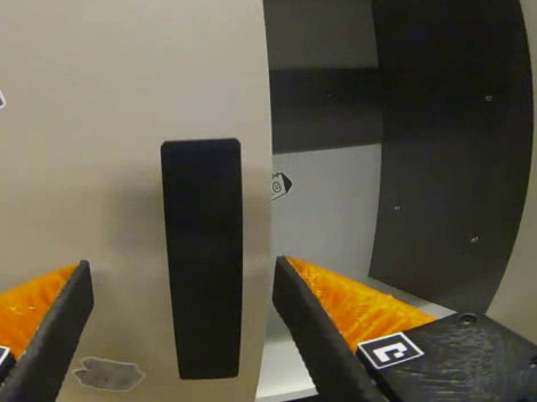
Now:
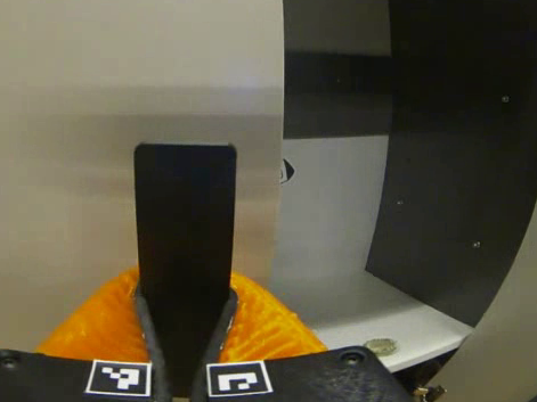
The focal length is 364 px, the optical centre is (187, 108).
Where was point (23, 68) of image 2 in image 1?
[46, 89]
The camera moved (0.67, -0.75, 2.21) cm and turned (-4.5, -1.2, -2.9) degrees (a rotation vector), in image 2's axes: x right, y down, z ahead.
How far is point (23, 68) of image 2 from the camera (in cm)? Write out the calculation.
Same point in image 1: (46, 89)
Lens distortion: too large to triangulate
Depth ≈ 14.4 cm
